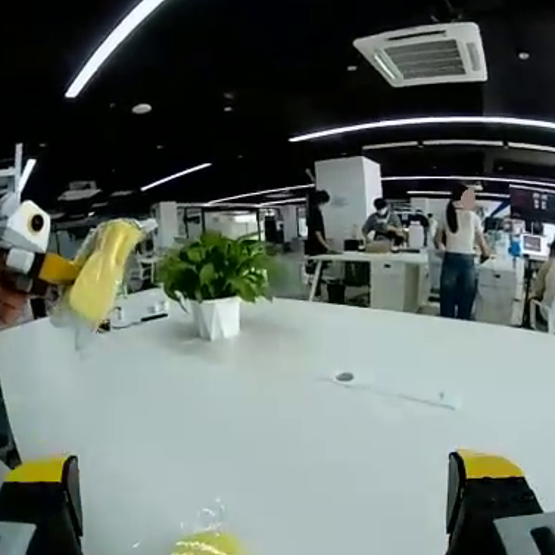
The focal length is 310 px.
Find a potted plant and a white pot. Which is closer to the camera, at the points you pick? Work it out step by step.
Potted plant: pixel (214, 273), depth ≈ 82.7 cm
White pot: pixel (218, 317), depth ≈ 91.6 cm
Comparison: 82.7 < 91.6
Closer: potted plant
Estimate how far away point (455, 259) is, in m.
2.312
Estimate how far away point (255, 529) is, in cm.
29.4
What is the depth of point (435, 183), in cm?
521.0
